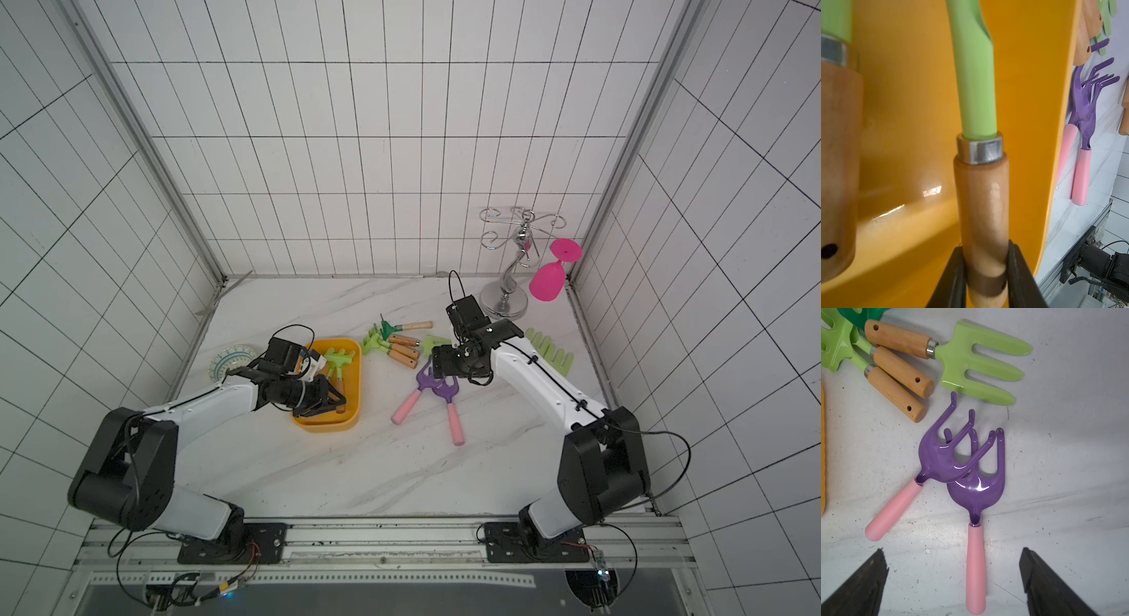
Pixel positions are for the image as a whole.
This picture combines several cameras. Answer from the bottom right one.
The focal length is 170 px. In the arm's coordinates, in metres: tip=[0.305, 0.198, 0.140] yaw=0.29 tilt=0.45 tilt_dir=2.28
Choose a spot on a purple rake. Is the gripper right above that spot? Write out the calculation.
Purple rake: pixel (976, 489)
Spot straight below the gripper: (974, 502)
Gap right in the image ≈ 0.002 m
Gap up in the image ≈ 0.014 m
Image right, in the arm's axes = (cos(yaw), sin(yaw)) = (cos(0.29), sin(0.29)) = (0.958, 0.286)
Image up, in the arm's axes = (-sin(yaw), cos(yaw)) = (-0.286, 0.958)
Move = gap right · image right + gap up · image up = 0.002 · (0.958, 0.286) + 0.014 · (-0.286, 0.958) = (-0.002, 0.014) m
Goal = tip + move = (0.305, 0.198) + (-0.002, 0.014) = (0.303, 0.212) m
Length of the move = √((-0.002)² + 0.014²) = 0.014 m
Lined up (within 0.02 m)? 0.014 < 0.02, so yes
